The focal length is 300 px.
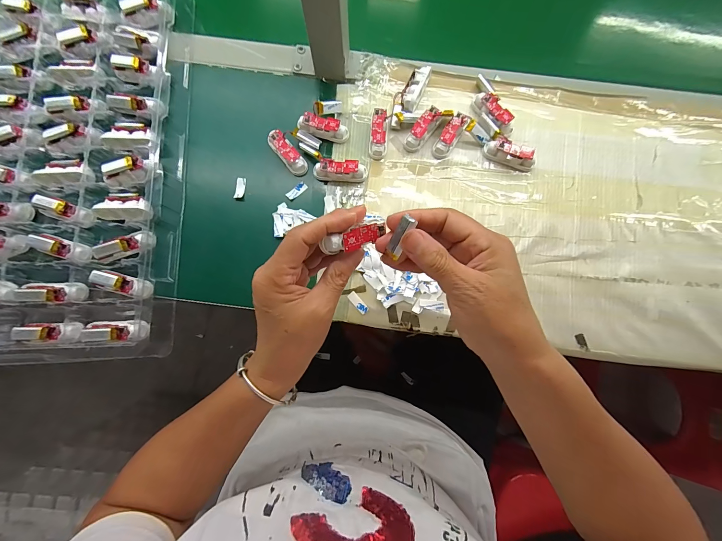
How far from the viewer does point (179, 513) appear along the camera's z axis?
10.35 inches

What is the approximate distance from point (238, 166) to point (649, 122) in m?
0.511

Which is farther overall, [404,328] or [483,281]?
[404,328]

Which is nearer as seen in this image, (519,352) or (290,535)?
(519,352)

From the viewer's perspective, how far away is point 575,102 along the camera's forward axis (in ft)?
1.260

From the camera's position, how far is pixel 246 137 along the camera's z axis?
377 mm

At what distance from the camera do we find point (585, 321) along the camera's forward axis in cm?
34.2

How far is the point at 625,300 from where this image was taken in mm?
346

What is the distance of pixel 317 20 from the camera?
0.316 m

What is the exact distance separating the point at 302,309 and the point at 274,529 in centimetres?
16.9

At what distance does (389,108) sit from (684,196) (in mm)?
374

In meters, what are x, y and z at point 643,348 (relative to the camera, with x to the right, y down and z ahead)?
(0.313, 0.086, 0.337)

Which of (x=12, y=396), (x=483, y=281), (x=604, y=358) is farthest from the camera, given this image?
(x=12, y=396)

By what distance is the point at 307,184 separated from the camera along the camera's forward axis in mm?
367

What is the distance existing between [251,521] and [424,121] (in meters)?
0.421

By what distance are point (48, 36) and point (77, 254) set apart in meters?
0.286

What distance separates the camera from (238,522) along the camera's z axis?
9.08 inches

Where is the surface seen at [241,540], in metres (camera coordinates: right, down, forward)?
(-0.086, 0.193, 0.218)

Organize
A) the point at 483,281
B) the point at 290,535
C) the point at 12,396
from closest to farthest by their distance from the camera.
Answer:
the point at 483,281, the point at 290,535, the point at 12,396

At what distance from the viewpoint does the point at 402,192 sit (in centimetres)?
36.6

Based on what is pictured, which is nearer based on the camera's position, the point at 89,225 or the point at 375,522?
the point at 375,522

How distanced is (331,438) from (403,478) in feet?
0.305

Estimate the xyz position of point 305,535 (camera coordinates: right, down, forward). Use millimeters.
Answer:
(-41, 198, 228)
